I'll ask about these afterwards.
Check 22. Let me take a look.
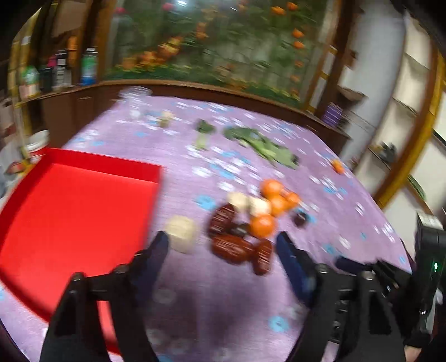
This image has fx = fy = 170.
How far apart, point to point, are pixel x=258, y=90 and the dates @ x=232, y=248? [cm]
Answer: 138.4 centimeters
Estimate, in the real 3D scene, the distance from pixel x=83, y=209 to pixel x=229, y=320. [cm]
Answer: 22.6 centimeters
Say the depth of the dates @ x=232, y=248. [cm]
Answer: 17.7 centimeters
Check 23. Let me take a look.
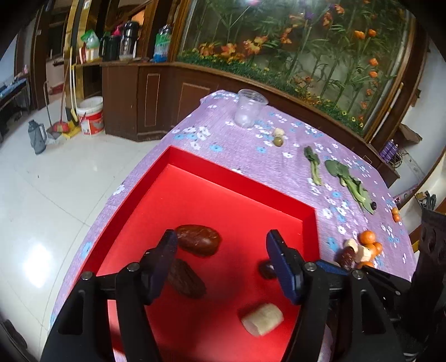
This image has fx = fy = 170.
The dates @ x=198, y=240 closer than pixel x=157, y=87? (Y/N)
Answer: Y
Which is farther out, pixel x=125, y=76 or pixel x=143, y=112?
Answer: Pixel x=143, y=112
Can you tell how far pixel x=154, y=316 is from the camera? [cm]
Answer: 11.4 centimeters
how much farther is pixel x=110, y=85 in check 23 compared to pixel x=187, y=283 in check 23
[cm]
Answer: 87.2 centimeters
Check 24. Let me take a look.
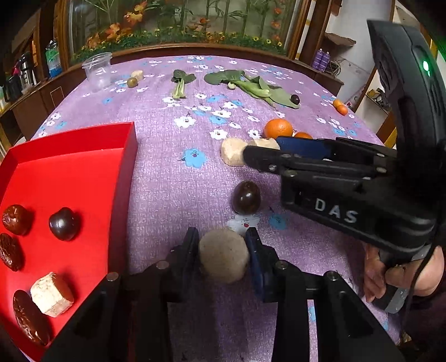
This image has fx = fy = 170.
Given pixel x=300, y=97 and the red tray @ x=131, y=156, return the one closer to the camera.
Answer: The red tray @ x=131, y=156
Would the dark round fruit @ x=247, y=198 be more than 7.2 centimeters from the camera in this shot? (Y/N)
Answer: Y
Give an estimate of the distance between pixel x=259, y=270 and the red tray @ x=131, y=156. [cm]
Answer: 14.8 centimeters
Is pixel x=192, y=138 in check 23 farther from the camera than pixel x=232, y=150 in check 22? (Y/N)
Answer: N
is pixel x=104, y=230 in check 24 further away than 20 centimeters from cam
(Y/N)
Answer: N
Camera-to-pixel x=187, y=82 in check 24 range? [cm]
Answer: 30.4 centimeters
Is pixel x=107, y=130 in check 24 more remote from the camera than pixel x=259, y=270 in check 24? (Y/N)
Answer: Y
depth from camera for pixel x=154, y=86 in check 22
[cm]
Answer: 103.5 centimeters
